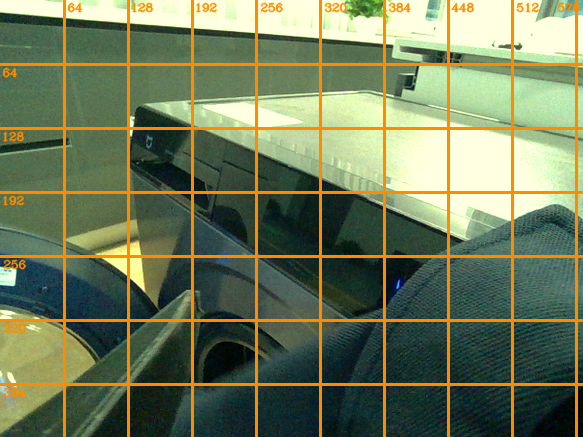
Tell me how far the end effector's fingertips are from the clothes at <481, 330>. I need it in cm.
3.8
